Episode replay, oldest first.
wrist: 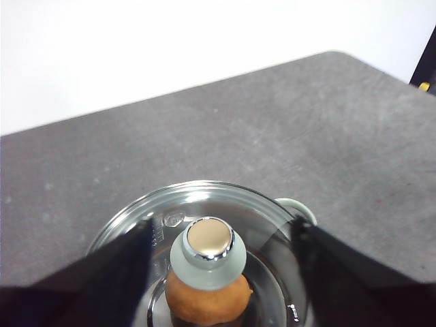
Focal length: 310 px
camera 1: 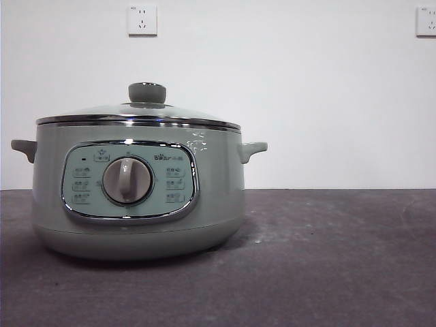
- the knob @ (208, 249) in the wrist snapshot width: 63 millimetres
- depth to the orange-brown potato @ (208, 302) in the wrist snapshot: 300 millimetres
